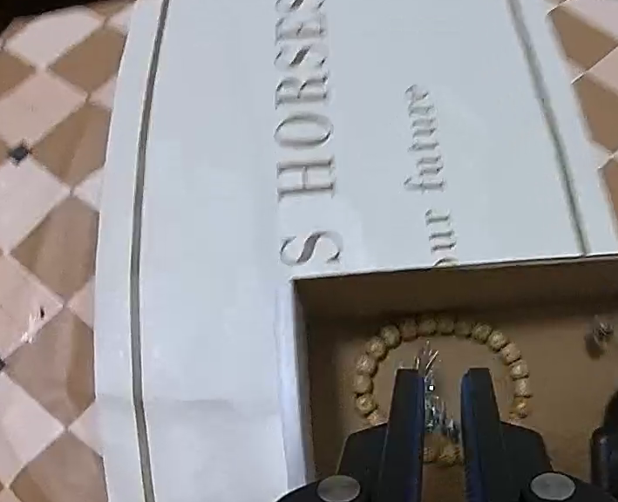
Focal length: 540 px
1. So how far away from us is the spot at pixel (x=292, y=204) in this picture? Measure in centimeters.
Around 26.3 centimeters.
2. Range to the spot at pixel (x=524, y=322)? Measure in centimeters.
23.6 centimeters or so.
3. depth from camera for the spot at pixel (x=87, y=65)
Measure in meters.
Roughly 0.299 meters.
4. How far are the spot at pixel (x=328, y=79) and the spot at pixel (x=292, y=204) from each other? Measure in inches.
The distance is about 3.1 inches.
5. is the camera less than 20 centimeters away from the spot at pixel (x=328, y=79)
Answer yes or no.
No
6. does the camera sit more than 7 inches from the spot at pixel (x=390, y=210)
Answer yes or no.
Yes
